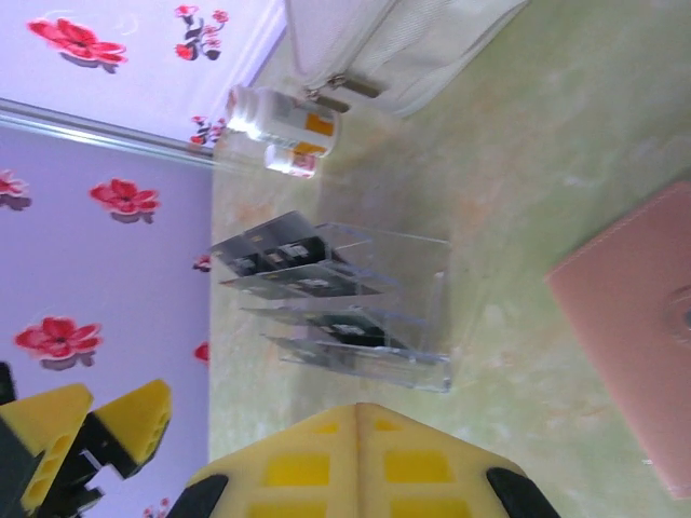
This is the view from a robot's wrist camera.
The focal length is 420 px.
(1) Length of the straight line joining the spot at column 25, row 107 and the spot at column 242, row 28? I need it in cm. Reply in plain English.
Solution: The distance is about 43.2 centimeters.
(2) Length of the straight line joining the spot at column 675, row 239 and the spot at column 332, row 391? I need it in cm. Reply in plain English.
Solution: The distance is about 30.0 centimeters.
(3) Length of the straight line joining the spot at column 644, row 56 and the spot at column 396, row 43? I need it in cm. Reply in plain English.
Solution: The distance is about 13.1 centimeters.
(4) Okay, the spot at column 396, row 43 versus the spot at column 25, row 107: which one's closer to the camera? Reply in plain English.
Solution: The spot at column 396, row 43 is in front.
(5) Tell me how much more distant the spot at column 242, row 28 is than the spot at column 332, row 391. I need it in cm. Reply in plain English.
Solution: The spot at column 242, row 28 is farther by 19.2 centimeters.
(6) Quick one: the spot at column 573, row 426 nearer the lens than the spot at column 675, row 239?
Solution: No.
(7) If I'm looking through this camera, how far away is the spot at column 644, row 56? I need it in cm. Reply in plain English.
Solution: Its depth is about 19.9 centimeters.
